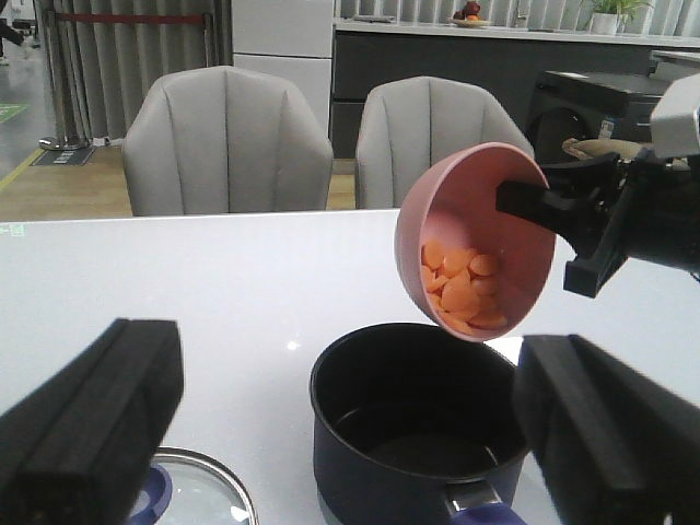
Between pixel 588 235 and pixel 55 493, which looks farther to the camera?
pixel 588 235

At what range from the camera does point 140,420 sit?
8.8 centimetres

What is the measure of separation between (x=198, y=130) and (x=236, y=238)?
22.47 inches

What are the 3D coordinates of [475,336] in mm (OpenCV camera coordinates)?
(82, 65, 355)

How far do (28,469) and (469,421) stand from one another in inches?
17.58

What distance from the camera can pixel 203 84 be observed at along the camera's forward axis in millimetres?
1300

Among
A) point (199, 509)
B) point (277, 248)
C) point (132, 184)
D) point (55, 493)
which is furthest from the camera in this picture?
point (132, 184)

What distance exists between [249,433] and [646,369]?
1.420 ft

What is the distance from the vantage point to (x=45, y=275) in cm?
69.5

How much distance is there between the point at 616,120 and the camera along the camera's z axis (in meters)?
1.930

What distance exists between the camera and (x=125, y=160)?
118.6cm

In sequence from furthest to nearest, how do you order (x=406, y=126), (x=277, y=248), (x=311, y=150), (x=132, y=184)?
(x=406, y=126)
(x=311, y=150)
(x=132, y=184)
(x=277, y=248)

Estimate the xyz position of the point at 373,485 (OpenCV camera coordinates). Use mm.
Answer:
(14, 159, 348)

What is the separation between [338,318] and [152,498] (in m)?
0.323

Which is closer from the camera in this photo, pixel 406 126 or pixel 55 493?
pixel 55 493

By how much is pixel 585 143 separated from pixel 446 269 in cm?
165.1

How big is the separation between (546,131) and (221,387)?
2.072m

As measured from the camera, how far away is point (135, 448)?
0.087m

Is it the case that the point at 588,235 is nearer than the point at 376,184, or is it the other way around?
the point at 588,235

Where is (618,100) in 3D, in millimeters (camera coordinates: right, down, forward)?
(961, -496, 1942)

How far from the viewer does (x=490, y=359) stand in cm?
44.6

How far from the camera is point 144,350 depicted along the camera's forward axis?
3.74 inches

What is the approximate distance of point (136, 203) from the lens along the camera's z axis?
123.0cm
